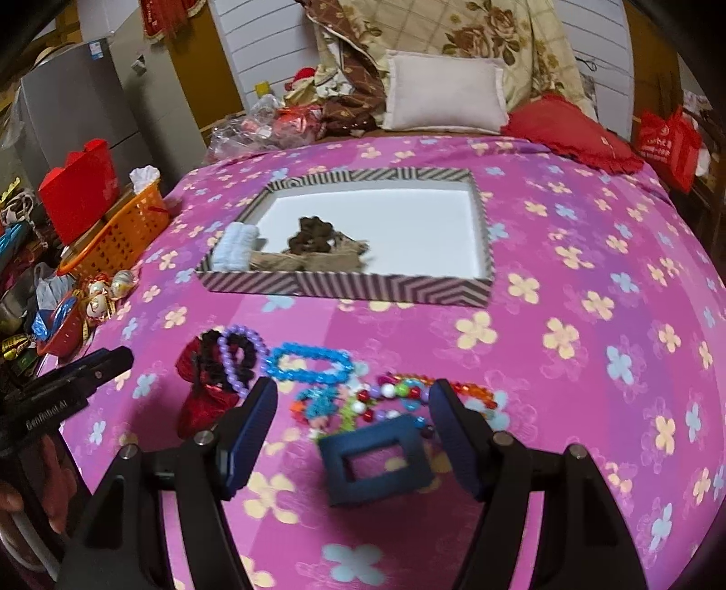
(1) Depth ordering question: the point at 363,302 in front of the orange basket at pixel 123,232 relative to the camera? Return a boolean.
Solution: True
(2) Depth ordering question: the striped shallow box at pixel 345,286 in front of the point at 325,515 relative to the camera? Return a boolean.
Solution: False
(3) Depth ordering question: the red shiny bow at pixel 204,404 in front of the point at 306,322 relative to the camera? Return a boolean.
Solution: True
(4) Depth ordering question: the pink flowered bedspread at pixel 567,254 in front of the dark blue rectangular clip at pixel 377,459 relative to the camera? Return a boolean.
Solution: False
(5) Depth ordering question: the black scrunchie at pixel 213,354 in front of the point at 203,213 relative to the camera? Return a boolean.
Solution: True
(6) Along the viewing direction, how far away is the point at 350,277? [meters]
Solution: 0.240 m
